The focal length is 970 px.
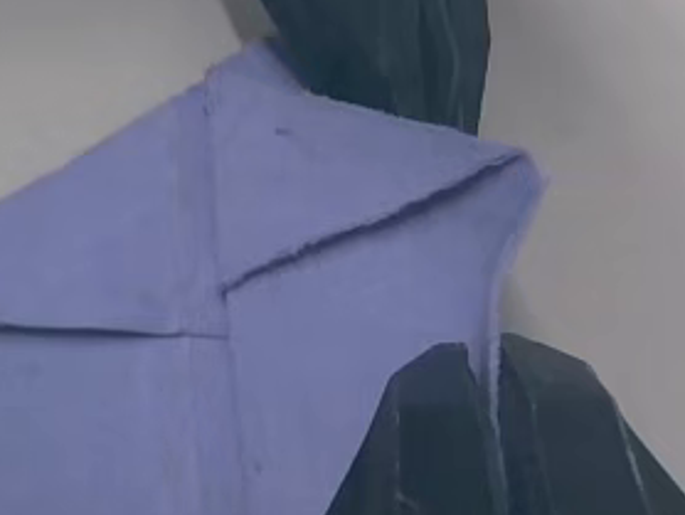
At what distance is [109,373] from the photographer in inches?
4.49

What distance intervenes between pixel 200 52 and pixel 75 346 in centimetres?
6.4

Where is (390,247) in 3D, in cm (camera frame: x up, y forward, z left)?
(0.1, 12.5, -0.6)

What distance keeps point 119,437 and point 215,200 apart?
0.115 ft

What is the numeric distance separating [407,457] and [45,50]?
0.116 m

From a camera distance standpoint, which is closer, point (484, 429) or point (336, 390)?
point (484, 429)

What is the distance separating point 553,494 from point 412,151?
71mm

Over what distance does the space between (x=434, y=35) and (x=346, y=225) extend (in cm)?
2.8

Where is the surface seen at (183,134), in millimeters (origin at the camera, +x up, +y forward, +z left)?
(17, 138, 22)

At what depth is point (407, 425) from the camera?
0.244ft

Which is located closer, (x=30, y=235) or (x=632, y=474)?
(x=632, y=474)

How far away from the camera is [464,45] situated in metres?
0.131

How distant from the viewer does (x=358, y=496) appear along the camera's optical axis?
0.071 metres

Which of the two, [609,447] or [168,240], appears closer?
[609,447]

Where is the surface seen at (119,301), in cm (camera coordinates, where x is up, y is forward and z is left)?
(-0.5, 12.0, 2.7)

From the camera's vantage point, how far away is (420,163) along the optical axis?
0.130 meters

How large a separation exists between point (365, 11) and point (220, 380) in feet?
0.171

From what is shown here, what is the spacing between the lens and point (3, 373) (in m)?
0.113

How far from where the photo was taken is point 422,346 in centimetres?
11.7

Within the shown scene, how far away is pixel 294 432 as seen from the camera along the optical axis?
11.0 cm

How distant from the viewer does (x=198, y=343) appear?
117mm
